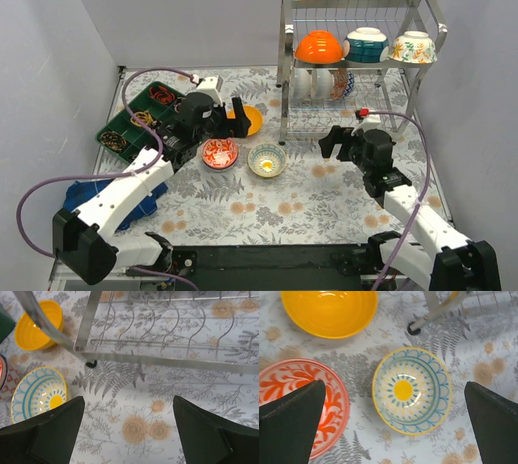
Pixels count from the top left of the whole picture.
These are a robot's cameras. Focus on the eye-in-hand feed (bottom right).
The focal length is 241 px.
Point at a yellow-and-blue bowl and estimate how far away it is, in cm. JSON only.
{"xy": [411, 390], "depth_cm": 38.2}
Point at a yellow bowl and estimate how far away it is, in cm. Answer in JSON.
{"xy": [328, 293], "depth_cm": 35.6}
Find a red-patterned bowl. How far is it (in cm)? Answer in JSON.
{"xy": [333, 404], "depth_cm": 30.8}
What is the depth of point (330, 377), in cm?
29.3
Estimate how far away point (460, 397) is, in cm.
42.3
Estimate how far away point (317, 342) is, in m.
0.354
